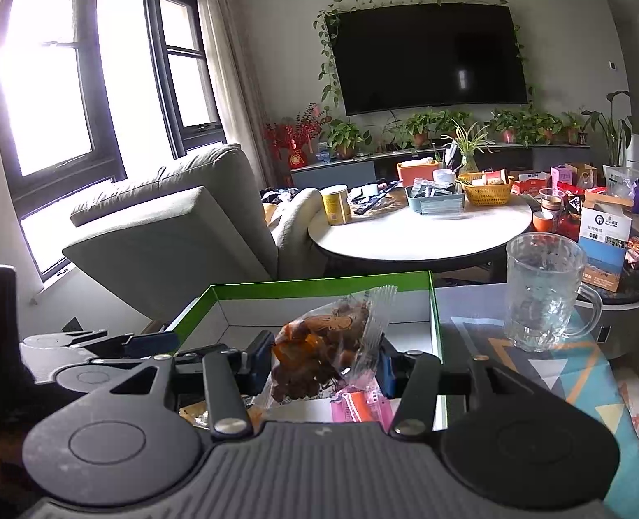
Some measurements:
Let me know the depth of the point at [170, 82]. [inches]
Around 63.7 inches.

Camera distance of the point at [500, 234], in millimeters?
Around 703 millimeters.

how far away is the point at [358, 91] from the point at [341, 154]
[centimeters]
Around 56.6 centimeters.

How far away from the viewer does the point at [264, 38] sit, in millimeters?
Around 2142 millimeters.

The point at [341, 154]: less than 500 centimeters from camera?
Yes.

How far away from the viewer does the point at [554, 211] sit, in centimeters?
Around 72.3 centimeters.

